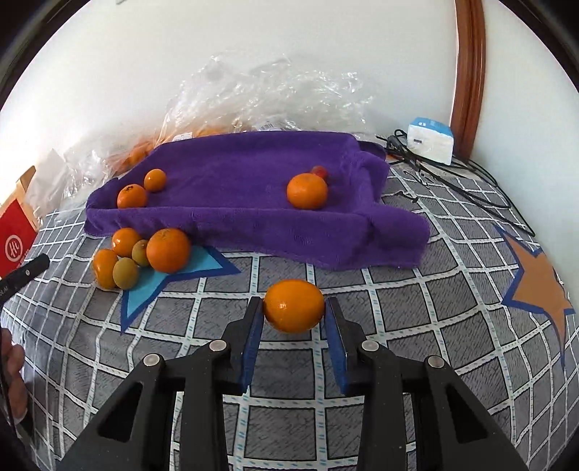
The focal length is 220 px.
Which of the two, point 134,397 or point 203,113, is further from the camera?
point 203,113

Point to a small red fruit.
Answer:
[320,171]

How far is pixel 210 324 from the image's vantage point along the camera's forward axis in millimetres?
139

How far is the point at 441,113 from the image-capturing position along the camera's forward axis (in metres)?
0.394

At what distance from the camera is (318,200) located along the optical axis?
0.202 meters

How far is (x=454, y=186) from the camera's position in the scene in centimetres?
25.7

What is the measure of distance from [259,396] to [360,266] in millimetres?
117

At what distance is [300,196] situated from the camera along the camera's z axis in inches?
7.93

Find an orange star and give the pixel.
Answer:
(539, 290)

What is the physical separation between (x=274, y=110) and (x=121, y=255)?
344 mm

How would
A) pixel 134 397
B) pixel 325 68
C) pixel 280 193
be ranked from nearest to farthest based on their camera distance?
pixel 134 397 < pixel 280 193 < pixel 325 68

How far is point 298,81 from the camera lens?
0.324m

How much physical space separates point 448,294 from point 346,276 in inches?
3.27

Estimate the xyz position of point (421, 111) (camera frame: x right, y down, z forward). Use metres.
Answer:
(0.307, -0.326, 0.398)

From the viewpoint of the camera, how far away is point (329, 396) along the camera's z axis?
10.5 cm

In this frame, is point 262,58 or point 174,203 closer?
point 174,203

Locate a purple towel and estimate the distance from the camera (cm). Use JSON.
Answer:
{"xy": [253, 188], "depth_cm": 24.8}

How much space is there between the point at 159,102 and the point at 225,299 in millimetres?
516

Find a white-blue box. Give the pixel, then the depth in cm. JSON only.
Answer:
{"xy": [430, 140], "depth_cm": 30.4}

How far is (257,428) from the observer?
90 mm

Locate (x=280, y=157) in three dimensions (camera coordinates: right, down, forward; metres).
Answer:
(-0.019, -0.131, 0.307)
